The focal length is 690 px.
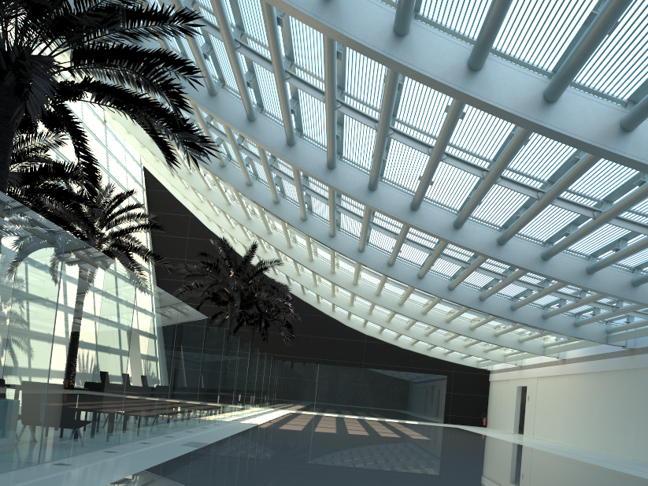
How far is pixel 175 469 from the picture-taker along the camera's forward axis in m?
8.34

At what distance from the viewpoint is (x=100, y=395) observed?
30.7ft

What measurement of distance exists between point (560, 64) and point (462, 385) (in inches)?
1242

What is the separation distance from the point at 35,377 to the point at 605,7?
6.70 m

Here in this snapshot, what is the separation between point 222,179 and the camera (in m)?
20.9

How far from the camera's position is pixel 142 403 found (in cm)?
1143

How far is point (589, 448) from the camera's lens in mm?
21976

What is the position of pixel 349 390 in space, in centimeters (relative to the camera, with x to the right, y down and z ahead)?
(136, 794, 3650)

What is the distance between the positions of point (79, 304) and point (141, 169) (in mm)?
32763

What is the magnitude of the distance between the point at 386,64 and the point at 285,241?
60.2 feet

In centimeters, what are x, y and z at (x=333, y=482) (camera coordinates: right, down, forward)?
(11, 304, 842)

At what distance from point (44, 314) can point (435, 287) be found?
46.1ft

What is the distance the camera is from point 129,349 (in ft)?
34.7

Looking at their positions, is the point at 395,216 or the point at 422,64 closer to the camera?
the point at 422,64

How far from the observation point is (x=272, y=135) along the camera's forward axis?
14.7 metres

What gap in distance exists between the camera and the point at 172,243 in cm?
3977

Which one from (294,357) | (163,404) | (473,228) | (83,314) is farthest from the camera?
(294,357)

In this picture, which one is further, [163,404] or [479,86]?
[163,404]

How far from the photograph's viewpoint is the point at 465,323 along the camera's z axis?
1019 inches

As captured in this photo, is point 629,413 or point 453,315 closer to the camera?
point 629,413

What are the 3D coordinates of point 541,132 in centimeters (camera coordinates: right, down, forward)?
(258, -129, 838)

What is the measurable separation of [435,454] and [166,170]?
75.6ft

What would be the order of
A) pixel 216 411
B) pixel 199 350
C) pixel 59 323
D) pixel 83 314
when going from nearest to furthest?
pixel 59 323 < pixel 83 314 < pixel 199 350 < pixel 216 411
